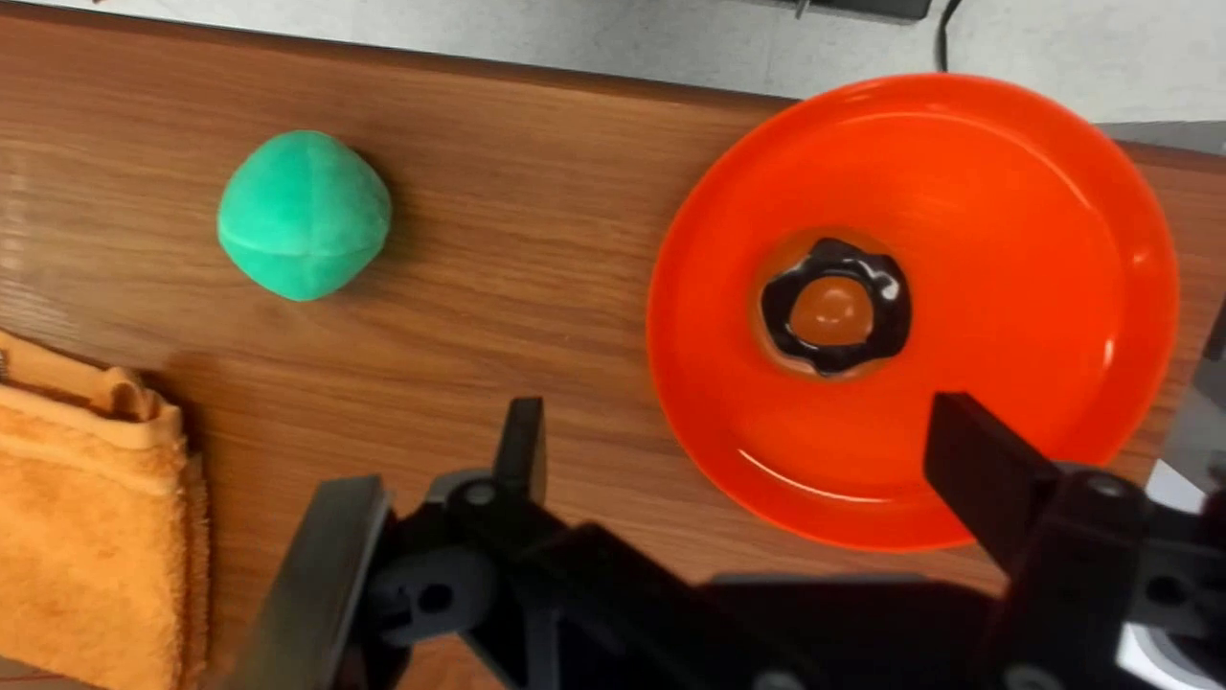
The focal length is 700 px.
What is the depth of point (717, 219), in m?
0.271
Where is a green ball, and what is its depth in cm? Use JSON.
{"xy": [306, 216], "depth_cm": 25.1}
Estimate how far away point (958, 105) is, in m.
0.245
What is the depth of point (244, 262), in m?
0.260
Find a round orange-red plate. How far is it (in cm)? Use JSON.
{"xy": [1030, 298], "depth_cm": 26.5}
